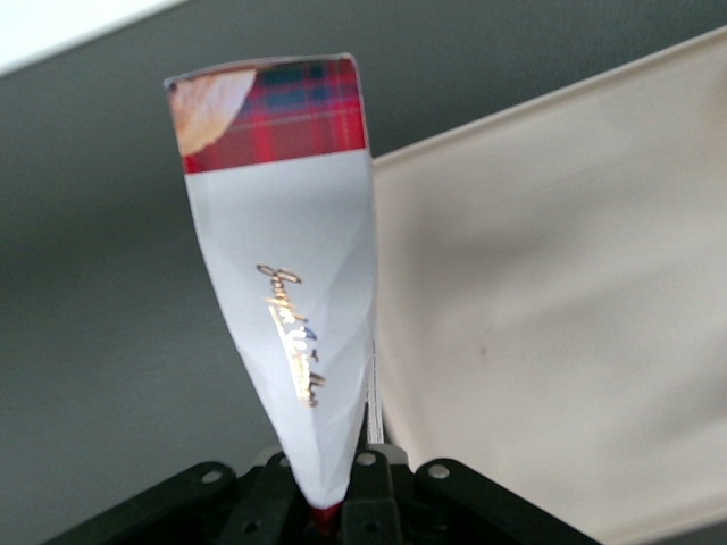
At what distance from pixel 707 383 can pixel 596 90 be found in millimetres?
186

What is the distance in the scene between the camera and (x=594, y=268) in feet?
0.856

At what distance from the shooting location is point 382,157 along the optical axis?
0.855 ft

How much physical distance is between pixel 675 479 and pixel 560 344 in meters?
0.109

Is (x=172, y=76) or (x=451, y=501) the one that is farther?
(x=172, y=76)

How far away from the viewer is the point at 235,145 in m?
0.086

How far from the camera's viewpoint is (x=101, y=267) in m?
0.274

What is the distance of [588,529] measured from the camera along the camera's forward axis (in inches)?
10.63

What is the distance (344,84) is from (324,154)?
0.57 inches

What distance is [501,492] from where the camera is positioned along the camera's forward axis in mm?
100

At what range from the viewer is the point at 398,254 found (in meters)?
0.264

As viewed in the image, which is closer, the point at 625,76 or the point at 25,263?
the point at 625,76

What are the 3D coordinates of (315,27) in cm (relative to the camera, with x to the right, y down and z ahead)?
(-3.1, -14.9, 26.1)

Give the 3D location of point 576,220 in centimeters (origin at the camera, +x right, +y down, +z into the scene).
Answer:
(12.4, -3.4, 26.0)

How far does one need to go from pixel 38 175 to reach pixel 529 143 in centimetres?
30.2

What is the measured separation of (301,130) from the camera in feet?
0.283

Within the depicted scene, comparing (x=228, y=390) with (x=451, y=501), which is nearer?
(x=451, y=501)

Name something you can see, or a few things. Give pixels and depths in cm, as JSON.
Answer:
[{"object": "red cookie box", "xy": [290, 285], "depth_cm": 9.0}]
